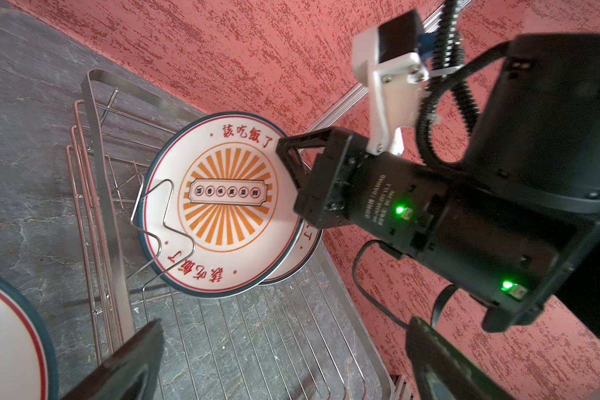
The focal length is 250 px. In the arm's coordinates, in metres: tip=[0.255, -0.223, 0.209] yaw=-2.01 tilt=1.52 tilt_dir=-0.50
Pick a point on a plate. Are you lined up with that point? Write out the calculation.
Plate: at (230, 203)
Where the gripper would land, going straight down: below the image
Error right in the image ≈ 0.000 m
Error up in the image ≈ 0.158 m
Image right, in the arm's axes = (cos(yaw), sin(yaw)) = (cos(-2.01), sin(-2.01)) = (-0.425, -0.905)
Image up, in the arm's axes = (-sin(yaw), cos(yaw)) = (0.905, -0.425)
Move = error right * image right + error up * image up = 0.000 * (-0.425, -0.905) + 0.158 * (0.905, -0.425) = (0.143, -0.067) m
Goal = tip + move = (0.255, -0.223) + (0.143, -0.067) = (0.398, -0.290) m
Distance to move = sqrt(0.143^2 + (-0.067)^2) = 0.158 m
Lined up (within 0.02 m)? 0.158 >= 0.02, so no
